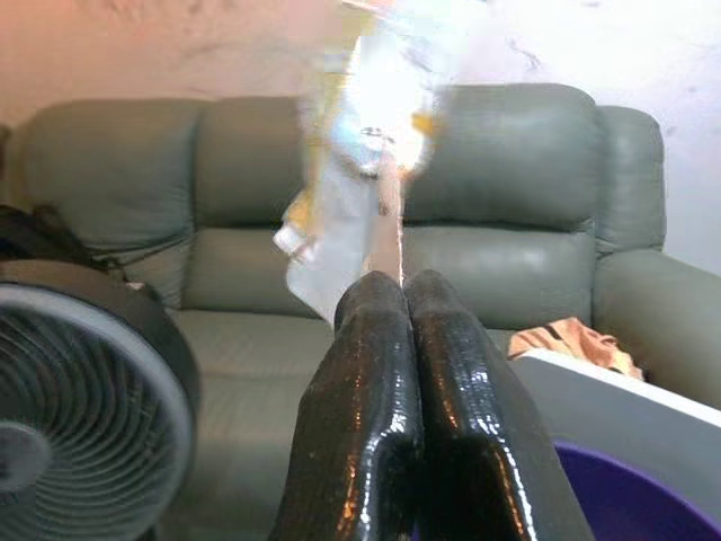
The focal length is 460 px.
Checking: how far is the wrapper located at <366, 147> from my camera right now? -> 15.7 centimetres
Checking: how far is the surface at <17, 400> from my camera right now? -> 34.2 centimetres
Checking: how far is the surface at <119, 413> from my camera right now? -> 36.0 centimetres
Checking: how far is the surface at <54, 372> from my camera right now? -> 34.1 centimetres
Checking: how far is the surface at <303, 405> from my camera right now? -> 6.3 centimetres
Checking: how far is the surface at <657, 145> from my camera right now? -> 108.5 centimetres
